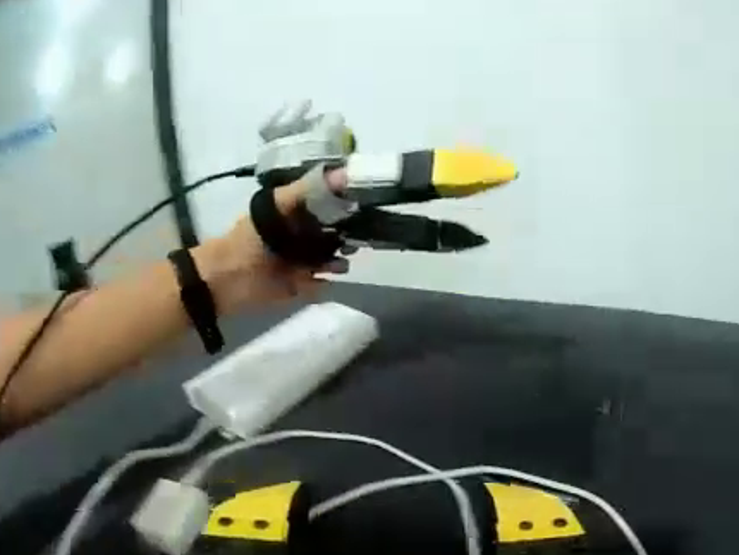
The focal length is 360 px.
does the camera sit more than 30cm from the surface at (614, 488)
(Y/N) N
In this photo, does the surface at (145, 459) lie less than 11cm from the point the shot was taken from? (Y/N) N
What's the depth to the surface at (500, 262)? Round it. approx. 47cm
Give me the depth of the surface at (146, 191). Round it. approx. 87cm
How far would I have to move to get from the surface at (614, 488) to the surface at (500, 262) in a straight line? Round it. approx. 35cm
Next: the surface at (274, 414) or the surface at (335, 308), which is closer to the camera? the surface at (274, 414)
